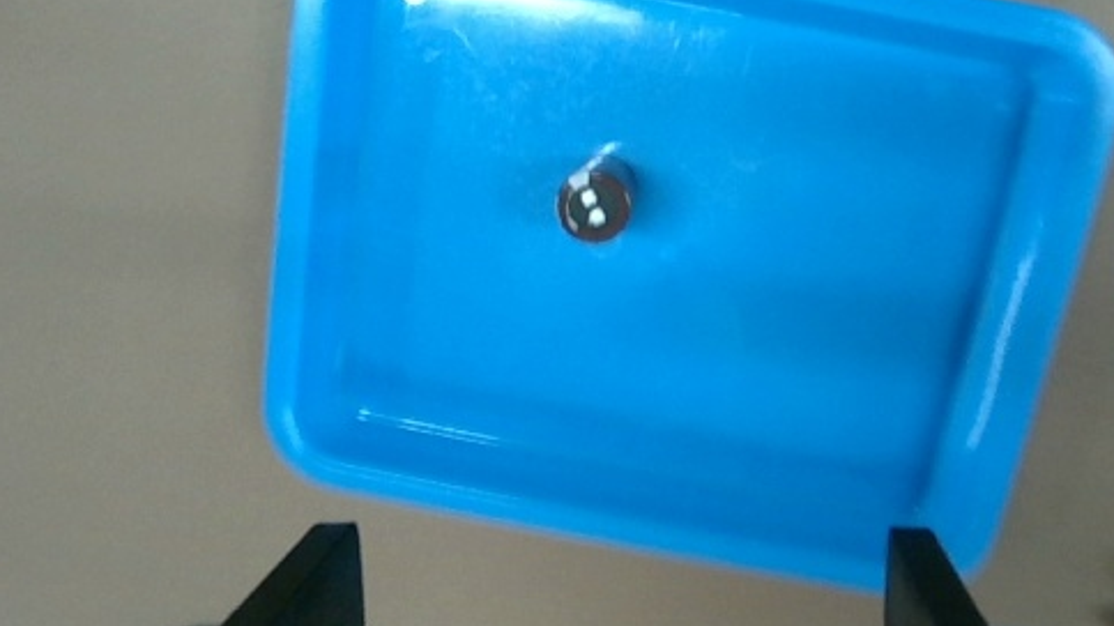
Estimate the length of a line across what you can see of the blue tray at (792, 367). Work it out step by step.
True size ~ 33.6 cm
Edge pixels: (281, 170), (1060, 319)
Size in the image = sqrt((1060 - 281)**2 + (319 - 170)**2) = 793 px
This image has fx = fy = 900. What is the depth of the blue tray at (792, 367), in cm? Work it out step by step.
Depth = focal length * true size / size in the image = 900 * 33.6 / 793 = 38.1 cm
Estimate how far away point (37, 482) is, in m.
0.442
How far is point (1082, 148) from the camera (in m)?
0.361
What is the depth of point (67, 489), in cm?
44.2
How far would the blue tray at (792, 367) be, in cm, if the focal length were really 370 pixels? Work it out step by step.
Depth = focal length * true size / size in the image = 370 * 33.6 / 793 = 15.7 cm
